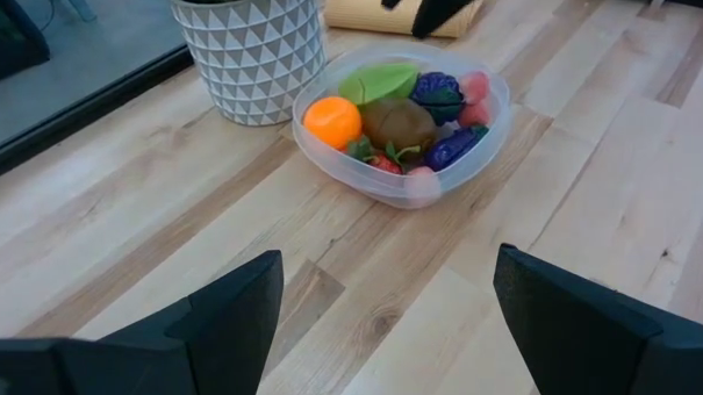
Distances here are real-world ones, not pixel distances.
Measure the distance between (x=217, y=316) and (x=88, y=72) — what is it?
2652 mm

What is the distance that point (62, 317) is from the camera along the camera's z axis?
27.9cm

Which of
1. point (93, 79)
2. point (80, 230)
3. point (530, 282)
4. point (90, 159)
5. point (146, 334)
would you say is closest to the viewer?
point (146, 334)

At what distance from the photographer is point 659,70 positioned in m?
0.40

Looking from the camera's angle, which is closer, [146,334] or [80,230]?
[146,334]

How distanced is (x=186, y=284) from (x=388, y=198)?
16.9 cm

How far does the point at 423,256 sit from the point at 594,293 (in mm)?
215

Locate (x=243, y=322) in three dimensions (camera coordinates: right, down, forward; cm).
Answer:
(-2.3, 2.6, 7.8)

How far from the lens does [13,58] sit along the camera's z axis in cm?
215.9

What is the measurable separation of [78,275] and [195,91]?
243 mm

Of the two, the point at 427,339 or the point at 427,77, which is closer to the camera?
the point at 427,339

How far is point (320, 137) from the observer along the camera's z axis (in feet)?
1.03

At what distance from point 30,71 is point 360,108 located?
2743 mm

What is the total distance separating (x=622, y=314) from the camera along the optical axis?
0.212 ft

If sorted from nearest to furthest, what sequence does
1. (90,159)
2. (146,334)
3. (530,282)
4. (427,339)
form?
1. (146,334)
2. (530,282)
3. (427,339)
4. (90,159)

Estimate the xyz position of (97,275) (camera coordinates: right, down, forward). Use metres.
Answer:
(-0.205, 0.063, 0.299)

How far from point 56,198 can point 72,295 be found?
0.394ft

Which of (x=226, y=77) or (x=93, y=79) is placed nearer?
(x=226, y=77)

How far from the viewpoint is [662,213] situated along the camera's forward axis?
0.29m

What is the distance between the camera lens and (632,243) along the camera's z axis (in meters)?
0.28

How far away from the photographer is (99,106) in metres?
0.43

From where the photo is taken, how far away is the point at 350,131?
31.6 centimetres

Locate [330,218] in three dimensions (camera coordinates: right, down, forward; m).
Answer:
(-0.017, 0.018, 0.316)
